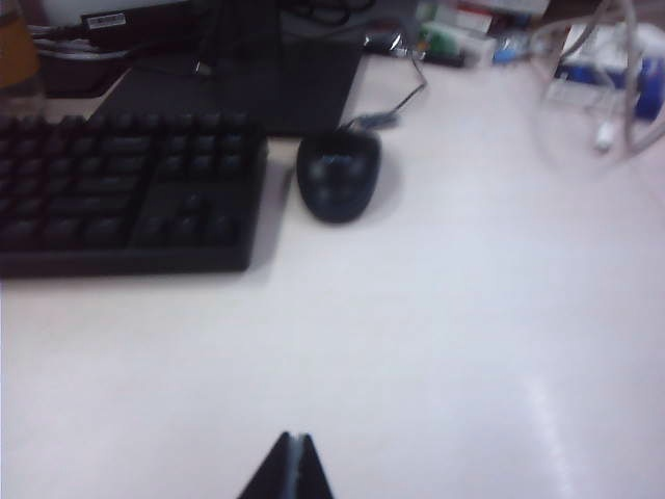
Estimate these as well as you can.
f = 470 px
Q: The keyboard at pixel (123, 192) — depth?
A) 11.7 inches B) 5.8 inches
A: A) 11.7 inches
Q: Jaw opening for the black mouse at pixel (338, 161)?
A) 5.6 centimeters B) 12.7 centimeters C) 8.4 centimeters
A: A) 5.6 centimeters
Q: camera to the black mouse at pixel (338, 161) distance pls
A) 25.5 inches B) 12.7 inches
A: B) 12.7 inches
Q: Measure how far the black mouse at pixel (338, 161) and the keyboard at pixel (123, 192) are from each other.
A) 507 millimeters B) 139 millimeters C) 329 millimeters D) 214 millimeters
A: B) 139 millimeters
